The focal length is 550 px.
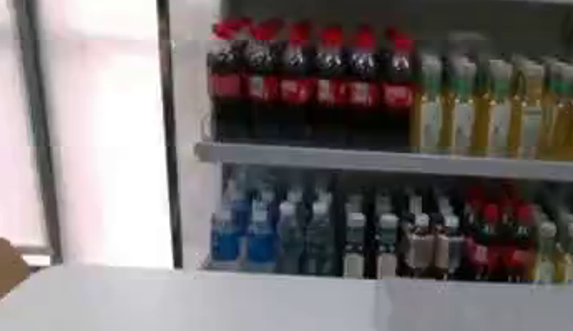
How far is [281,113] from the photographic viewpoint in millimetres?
1197

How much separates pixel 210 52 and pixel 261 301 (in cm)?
89.9

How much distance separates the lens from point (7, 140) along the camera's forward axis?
77.98 inches

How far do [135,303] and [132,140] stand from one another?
1.587 meters

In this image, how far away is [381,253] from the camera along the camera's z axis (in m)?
1.215

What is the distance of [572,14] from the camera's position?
4.522ft

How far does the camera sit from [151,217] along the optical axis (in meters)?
1.988

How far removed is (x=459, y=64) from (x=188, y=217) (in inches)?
25.92

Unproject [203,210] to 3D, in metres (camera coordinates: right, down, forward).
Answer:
(-0.180, 0.102, 1.255)

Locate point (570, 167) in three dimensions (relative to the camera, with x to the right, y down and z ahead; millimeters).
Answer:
(601, 0, 1094)

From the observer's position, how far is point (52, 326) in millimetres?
371

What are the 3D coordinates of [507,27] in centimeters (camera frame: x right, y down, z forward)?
(57.7, -36.2, 140.2)

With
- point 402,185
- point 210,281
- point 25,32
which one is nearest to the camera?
point 210,281

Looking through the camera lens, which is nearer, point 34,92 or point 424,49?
point 424,49

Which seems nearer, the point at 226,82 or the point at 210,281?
the point at 210,281

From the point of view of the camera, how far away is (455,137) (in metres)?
1.143

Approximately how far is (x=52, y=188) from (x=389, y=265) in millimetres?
1274

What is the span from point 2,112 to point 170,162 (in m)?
1.093

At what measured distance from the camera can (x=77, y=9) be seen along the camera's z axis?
1845 millimetres

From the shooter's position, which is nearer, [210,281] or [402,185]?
[210,281]

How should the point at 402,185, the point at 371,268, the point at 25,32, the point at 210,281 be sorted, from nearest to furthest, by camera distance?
the point at 210,281 < the point at 371,268 < the point at 402,185 < the point at 25,32

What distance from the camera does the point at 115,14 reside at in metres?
1.832

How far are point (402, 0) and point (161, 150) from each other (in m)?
0.946
